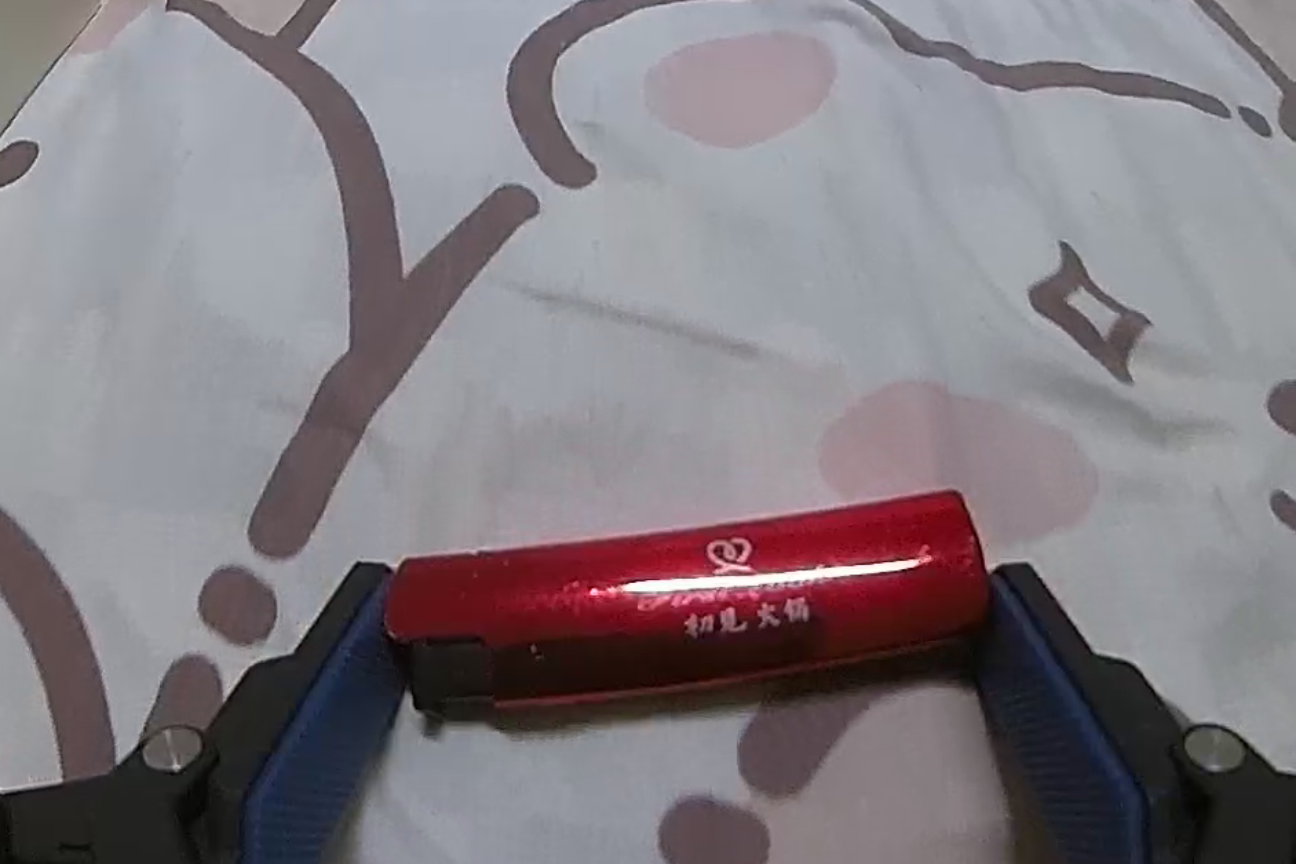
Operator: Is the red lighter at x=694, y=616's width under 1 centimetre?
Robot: no
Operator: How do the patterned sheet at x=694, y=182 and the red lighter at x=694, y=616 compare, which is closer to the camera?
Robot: red lighter
